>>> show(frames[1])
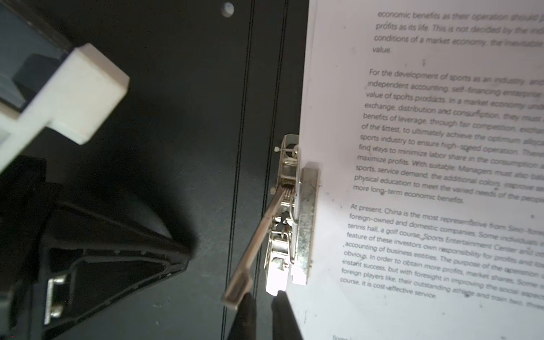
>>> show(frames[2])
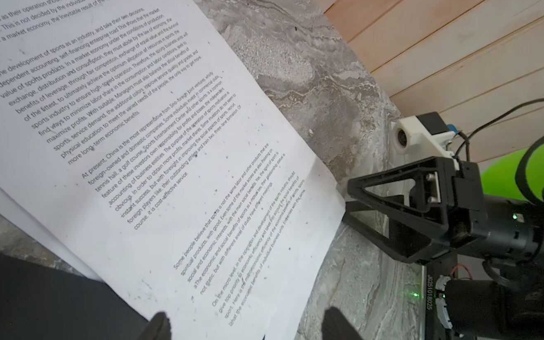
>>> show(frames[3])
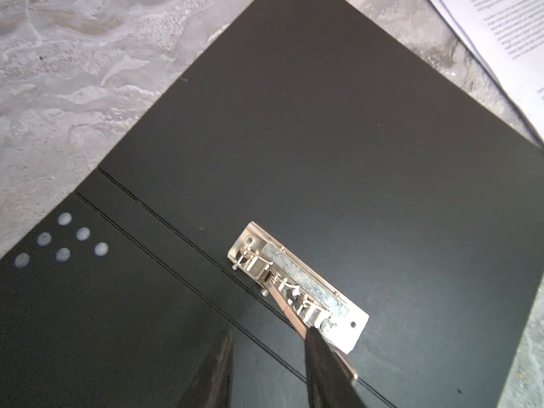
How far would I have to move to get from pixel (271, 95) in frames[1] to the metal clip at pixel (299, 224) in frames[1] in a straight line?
I'd say 0.075 m.

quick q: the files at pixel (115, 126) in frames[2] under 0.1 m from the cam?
nope

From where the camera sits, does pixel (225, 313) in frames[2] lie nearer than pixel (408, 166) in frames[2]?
yep

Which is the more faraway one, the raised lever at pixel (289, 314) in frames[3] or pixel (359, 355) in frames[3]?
I think pixel (359, 355) in frames[3].

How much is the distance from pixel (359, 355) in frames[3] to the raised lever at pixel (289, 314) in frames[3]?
Around 0.065 m.

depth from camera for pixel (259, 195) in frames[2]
The depth is 0.252 m.

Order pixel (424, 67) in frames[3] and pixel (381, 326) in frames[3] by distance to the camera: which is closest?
That's pixel (381, 326) in frames[3].

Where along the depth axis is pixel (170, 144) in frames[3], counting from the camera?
The depth is 0.162 m.

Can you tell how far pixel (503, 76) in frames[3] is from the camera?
About 0.217 m.

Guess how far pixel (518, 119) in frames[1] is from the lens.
That's 0.129 m.

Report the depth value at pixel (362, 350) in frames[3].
Close to 0.149 m.

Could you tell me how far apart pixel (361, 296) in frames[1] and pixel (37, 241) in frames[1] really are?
About 0.169 m apart.

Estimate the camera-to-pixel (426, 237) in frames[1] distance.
Close to 0.143 m.

